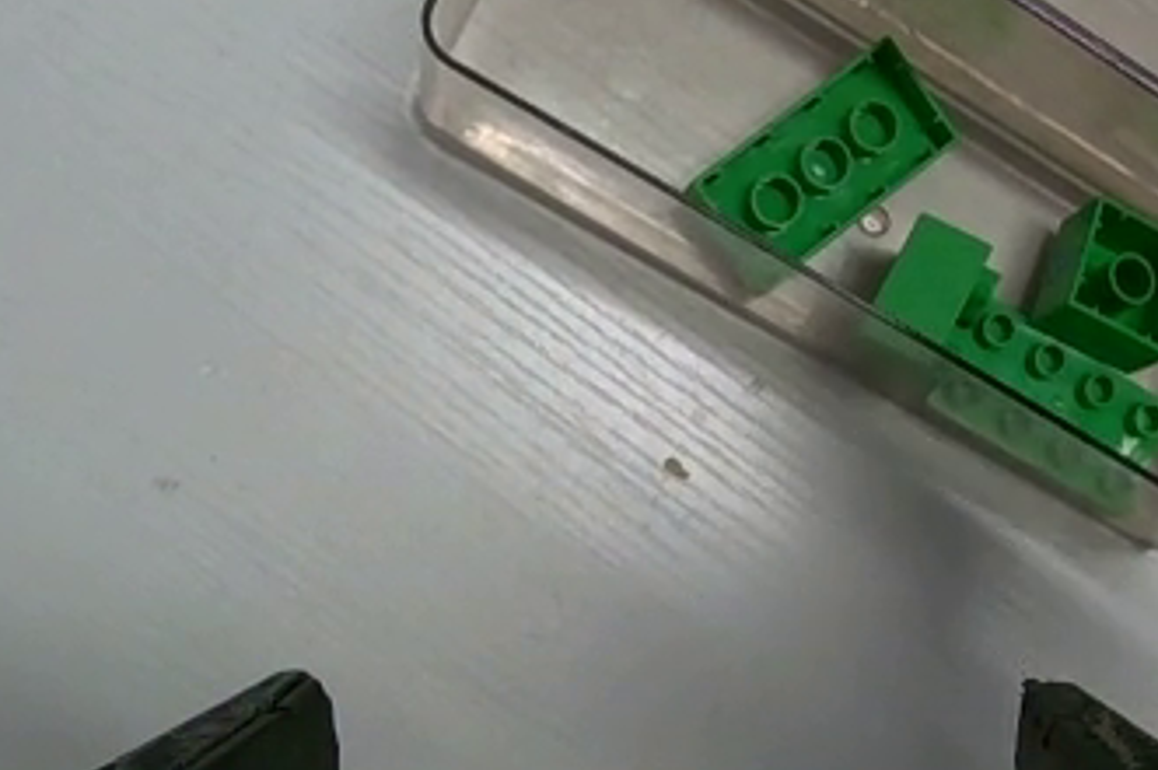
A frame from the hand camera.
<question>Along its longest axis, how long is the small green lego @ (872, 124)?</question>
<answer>60 mm</answer>
